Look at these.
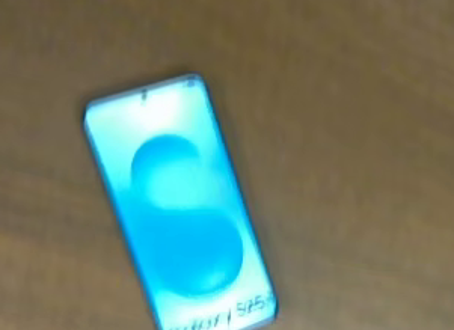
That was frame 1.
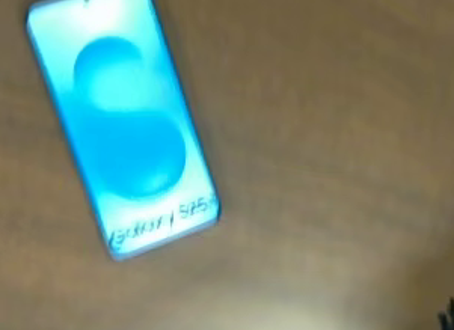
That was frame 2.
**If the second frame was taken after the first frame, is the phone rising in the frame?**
yes

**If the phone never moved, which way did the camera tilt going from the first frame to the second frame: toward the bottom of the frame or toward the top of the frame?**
toward the bottom of the frame

